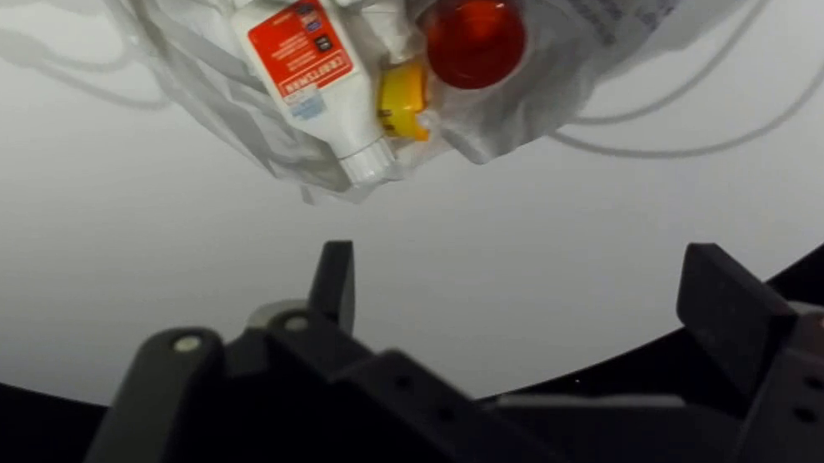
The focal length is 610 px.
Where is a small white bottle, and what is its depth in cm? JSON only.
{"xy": [296, 39], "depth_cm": 32.5}
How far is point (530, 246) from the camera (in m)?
0.543
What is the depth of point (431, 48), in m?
0.263
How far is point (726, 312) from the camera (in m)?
0.138
